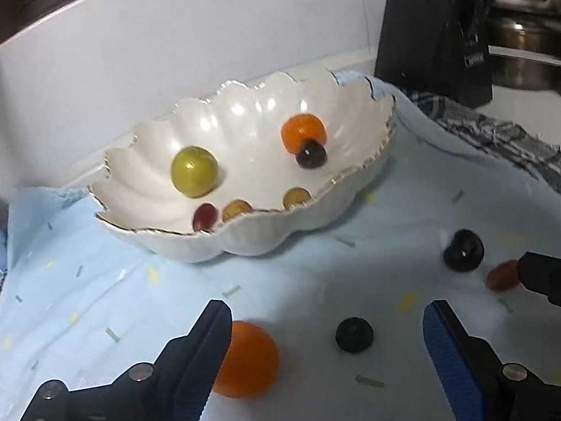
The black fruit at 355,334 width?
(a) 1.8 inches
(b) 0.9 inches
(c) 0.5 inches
b

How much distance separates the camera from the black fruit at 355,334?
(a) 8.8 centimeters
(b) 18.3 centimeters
b

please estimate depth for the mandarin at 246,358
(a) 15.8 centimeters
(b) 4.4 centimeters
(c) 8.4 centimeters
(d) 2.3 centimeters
a

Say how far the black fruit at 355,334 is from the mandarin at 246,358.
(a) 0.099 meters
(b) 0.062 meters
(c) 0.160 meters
b

